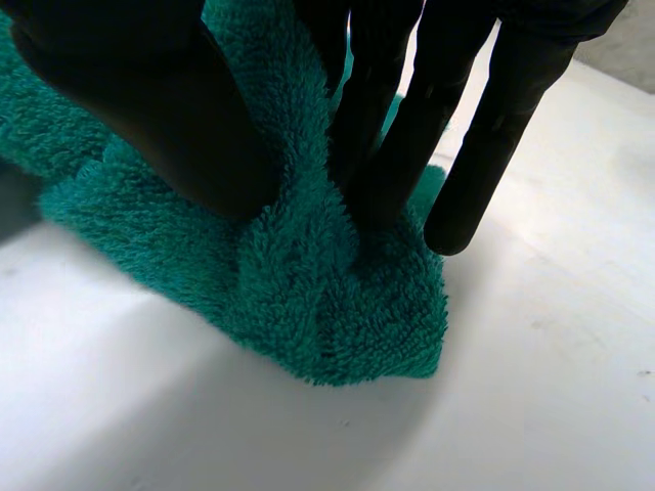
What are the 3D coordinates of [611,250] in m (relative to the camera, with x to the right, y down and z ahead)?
(0.158, 0.004, 0.220)

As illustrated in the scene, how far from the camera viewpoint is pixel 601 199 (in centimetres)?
26.1

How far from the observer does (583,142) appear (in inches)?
13.03

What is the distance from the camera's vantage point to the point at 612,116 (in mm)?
415

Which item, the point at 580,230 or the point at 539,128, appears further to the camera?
the point at 539,128

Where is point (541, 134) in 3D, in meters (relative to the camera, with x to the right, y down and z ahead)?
(0.174, -0.086, 0.319)

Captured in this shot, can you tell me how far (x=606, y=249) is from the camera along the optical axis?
0.22 meters

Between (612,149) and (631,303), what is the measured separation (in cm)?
20.8

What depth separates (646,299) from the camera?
0.640 feet

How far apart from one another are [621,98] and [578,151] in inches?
10.38

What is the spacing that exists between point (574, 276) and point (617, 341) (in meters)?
0.03

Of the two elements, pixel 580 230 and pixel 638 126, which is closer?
pixel 580 230

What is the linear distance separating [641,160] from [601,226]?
6.25 inches

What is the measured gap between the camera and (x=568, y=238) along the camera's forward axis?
0.706 feet

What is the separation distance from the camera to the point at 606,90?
1.639 feet

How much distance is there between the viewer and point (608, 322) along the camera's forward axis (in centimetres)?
17.7

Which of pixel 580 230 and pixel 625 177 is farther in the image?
pixel 625 177

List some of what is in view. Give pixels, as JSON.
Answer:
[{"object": "green towel", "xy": [338, 308]}]
